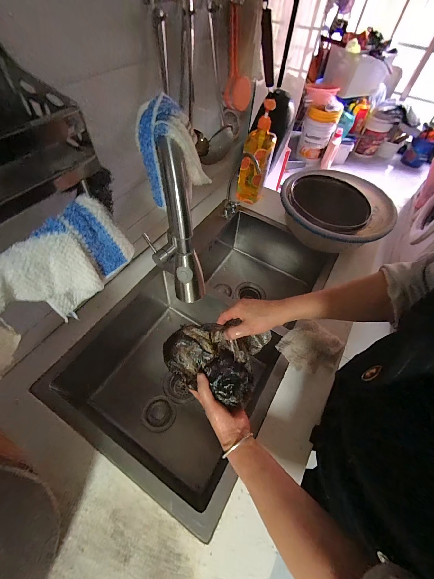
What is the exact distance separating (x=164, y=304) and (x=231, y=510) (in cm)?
59.3

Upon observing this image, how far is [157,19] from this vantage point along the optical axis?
419 millimetres

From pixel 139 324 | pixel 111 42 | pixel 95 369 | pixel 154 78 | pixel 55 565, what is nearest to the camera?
pixel 55 565

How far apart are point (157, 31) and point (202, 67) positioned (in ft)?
0.723

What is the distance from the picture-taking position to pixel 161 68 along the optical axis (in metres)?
0.475

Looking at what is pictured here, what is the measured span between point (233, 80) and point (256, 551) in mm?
989

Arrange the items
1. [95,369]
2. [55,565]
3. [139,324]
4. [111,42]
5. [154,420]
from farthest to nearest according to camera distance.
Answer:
[139,324]
[95,369]
[154,420]
[111,42]
[55,565]

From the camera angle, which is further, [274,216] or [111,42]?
[274,216]

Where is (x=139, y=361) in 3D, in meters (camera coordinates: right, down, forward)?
(-0.250, 0.231, 0.789)

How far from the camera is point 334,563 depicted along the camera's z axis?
0.260 metres

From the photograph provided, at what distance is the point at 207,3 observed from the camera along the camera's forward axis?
0.497 metres

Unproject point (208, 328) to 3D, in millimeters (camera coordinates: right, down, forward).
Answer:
(-17, 75, 478)

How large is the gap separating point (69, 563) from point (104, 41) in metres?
0.848

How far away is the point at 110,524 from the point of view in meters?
0.397

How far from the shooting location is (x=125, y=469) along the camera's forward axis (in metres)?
0.438

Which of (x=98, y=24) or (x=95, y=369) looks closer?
(x=98, y=24)

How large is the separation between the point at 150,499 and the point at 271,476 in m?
0.218

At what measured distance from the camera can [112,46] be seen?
431mm

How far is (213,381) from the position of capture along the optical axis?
1.464ft

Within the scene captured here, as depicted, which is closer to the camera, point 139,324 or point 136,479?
point 136,479

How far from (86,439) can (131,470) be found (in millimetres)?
106

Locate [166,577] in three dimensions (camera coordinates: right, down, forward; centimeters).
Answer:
(-7.5, 43.1, 36.7)

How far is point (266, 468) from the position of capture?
0.364 m
